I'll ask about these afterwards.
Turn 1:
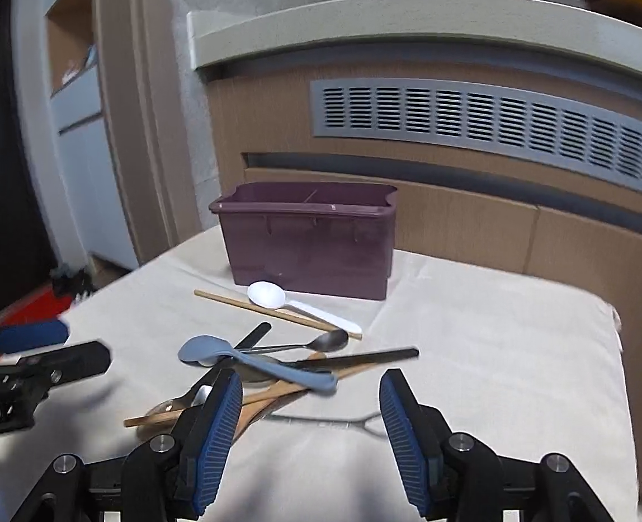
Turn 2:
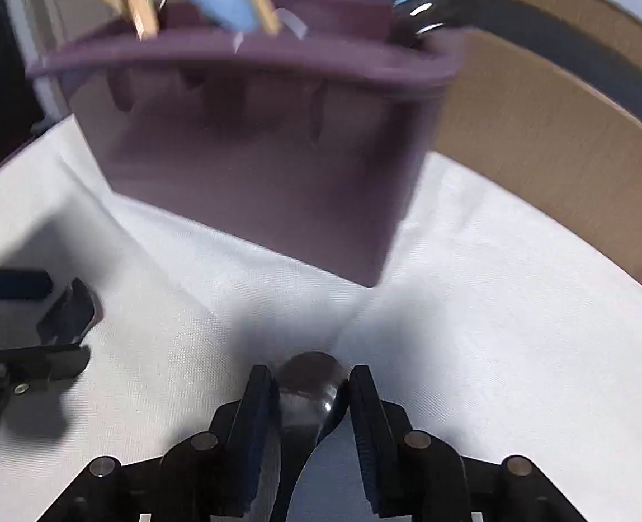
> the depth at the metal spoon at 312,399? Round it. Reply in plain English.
The depth is 11 cm.
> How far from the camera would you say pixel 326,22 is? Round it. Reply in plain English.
Around 14 cm.
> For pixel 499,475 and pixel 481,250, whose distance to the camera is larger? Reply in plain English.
The farther one is pixel 481,250.
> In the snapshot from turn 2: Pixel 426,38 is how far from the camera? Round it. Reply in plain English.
It's roughly 11 cm from the lens.
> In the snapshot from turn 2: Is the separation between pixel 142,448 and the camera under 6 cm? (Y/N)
N.
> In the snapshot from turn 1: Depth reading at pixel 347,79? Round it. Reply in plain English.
About 40 cm.
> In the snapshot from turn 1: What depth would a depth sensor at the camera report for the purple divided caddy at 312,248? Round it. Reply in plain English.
35 cm from the camera.
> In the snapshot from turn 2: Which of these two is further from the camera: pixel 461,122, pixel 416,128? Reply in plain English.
The farther one is pixel 461,122.
